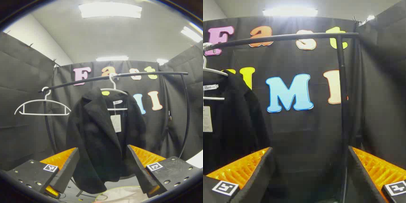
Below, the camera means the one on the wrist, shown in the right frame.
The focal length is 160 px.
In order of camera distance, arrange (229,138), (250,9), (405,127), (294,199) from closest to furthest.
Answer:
(229,138)
(405,127)
(294,199)
(250,9)

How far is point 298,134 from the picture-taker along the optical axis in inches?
43.07

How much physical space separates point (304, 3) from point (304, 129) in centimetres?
253.5

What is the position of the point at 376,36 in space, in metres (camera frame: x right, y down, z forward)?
(0.546, -0.546, 0.950)

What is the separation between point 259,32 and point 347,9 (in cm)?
213.6

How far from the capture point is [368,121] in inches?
39.28

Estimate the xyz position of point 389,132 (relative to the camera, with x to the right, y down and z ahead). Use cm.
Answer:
(52.8, 23.9, 82.6)

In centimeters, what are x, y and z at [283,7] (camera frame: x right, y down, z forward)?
(-42.8, -199.4, 231.5)

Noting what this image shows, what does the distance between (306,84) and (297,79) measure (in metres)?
0.087

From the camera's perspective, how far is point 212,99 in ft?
1.348

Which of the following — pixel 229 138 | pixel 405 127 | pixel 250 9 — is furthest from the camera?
pixel 250 9

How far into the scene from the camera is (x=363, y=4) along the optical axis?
2140 mm

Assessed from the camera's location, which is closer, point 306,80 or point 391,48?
point 391,48

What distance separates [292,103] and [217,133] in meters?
0.743

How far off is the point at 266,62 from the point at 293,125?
60.4 cm

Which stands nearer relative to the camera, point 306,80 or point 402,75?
point 402,75

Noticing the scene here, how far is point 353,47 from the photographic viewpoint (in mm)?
1199

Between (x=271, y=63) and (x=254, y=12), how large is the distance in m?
2.187

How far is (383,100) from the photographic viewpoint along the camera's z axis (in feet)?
2.966

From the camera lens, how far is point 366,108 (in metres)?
1.027

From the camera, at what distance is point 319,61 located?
118.7cm

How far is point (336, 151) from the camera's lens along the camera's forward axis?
3.584 ft

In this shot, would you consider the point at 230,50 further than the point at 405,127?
Yes
